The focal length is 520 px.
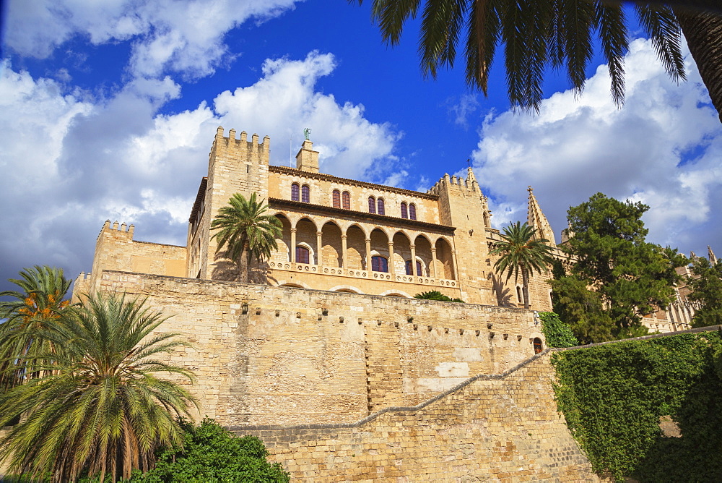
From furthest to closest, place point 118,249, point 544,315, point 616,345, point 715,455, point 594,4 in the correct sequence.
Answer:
point 118,249
point 544,315
point 616,345
point 715,455
point 594,4

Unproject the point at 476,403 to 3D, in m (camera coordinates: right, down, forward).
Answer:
(4.45, 6.22, 20.09)

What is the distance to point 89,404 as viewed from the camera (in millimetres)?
13523

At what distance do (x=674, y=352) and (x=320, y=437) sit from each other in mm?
13927

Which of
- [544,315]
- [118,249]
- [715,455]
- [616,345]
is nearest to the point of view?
[715,455]

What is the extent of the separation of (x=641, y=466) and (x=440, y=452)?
26.6 feet

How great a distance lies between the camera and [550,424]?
21.6 m

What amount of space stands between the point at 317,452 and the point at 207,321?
23.9 ft

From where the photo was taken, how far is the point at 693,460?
60.4 ft

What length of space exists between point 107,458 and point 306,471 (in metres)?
5.74

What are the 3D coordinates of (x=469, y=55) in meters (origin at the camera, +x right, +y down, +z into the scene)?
(2.70, -4.63, 13.02)

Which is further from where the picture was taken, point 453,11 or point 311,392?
point 311,392

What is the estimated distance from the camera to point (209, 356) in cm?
2030

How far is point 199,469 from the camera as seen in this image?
1491 centimetres

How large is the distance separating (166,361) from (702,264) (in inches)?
1506

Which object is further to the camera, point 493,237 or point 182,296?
point 493,237

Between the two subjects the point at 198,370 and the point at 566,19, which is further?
the point at 198,370

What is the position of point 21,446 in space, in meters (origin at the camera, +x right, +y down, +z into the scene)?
(-8.21, 4.95, 12.65)

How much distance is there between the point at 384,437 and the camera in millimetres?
17688

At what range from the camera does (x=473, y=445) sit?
758 inches

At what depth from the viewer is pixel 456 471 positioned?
1848 centimetres

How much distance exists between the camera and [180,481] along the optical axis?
559 inches

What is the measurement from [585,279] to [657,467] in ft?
60.6
